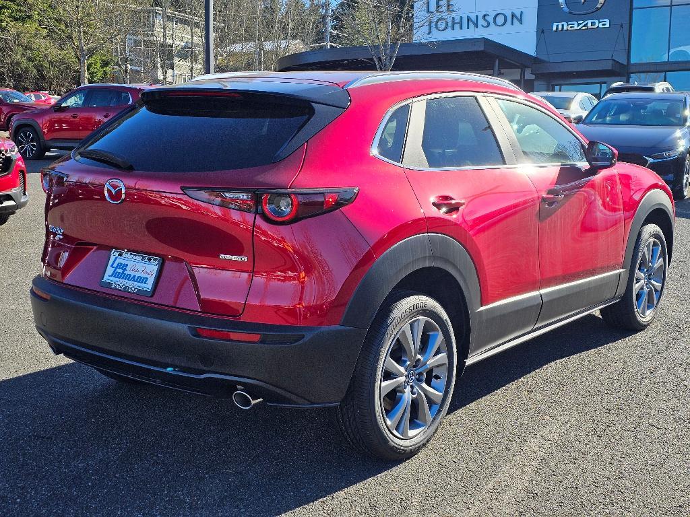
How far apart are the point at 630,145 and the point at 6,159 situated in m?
8.89

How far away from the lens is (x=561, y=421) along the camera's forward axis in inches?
161

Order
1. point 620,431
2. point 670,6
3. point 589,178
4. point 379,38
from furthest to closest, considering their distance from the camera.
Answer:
point 670,6 > point 379,38 > point 589,178 > point 620,431

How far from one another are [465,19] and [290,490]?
48.0m

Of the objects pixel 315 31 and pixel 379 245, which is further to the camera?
pixel 315 31

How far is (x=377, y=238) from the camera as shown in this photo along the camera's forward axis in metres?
3.28

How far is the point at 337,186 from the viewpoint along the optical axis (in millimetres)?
3227

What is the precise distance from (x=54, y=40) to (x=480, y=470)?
49447mm

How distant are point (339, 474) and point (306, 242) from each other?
3.51 ft

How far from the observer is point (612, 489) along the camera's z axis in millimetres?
3359

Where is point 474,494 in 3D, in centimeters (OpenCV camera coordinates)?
(53, 97, 332)

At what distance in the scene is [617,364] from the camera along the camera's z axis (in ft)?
16.4

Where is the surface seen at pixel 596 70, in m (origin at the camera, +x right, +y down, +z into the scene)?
(13.07, -9.78, 42.03)

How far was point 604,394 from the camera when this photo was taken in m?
4.47

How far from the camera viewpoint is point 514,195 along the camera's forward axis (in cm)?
416

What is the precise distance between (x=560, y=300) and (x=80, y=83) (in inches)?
1772

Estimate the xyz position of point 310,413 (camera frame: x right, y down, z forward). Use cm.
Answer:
(-18, 80, 416)

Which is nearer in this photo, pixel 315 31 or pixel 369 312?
pixel 369 312

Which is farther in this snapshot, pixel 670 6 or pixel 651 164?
pixel 670 6

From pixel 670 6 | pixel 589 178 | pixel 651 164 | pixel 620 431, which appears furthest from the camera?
pixel 670 6

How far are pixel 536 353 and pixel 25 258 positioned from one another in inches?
200

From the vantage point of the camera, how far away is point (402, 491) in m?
3.35

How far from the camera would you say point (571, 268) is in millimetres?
4680
